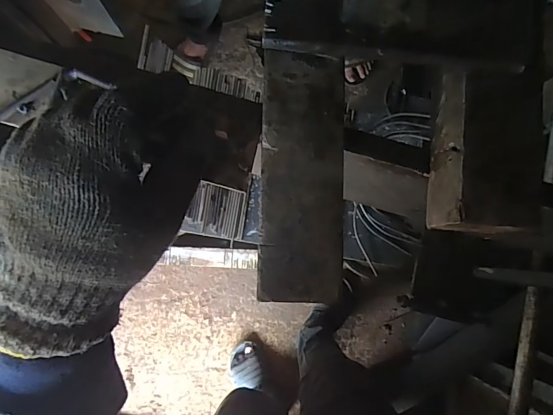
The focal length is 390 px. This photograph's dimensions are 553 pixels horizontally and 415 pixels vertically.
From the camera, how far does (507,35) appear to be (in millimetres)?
231

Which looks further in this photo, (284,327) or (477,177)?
(284,327)

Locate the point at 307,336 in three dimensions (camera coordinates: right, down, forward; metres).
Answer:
(0.085, 0.353, 1.063)

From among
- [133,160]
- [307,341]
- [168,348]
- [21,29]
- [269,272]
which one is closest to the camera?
[133,160]

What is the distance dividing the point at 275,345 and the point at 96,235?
1.068 m

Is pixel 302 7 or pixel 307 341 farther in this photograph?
pixel 307 341

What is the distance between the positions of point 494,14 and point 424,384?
1.151 metres

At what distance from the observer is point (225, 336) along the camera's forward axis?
46.53 inches

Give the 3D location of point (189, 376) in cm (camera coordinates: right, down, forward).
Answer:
(-26.0, 50.6, 116.6)

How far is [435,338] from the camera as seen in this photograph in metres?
1.037

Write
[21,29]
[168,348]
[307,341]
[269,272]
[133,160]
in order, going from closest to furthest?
[133,160]
[269,272]
[21,29]
[307,341]
[168,348]

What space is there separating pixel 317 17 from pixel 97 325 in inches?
8.43

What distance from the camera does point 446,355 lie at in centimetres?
112.8

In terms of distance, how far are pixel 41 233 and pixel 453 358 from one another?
1199 mm

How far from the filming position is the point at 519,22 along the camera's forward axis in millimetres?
229

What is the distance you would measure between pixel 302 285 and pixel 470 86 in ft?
0.513

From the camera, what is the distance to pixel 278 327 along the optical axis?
1183 mm

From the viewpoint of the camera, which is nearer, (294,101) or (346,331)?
(294,101)

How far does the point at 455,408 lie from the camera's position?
1100mm

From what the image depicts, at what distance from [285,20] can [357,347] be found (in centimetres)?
111.6

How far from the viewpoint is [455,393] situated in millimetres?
1105

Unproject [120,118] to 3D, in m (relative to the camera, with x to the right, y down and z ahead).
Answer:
(-0.074, -0.042, 0.185)

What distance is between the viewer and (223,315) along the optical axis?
1187mm
